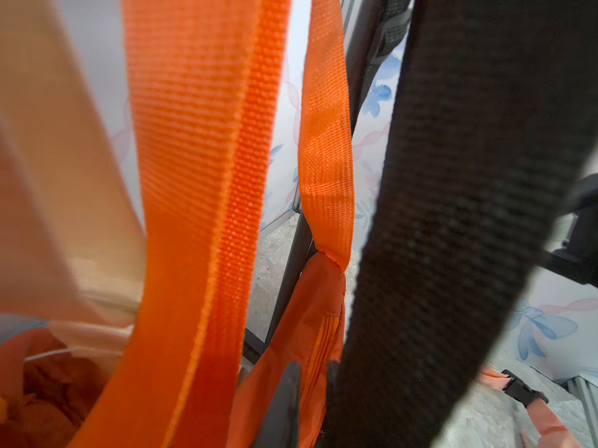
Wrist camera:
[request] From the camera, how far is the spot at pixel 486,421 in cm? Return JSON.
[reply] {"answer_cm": 39.4}
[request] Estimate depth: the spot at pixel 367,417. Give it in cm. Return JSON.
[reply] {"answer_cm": 5.4}
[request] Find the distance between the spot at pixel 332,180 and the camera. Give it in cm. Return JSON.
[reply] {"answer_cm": 16.3}
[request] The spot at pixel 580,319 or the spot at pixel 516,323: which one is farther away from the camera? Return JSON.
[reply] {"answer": "spot at pixel 516,323"}
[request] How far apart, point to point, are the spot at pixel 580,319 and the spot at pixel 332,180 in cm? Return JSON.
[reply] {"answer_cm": 63.7}
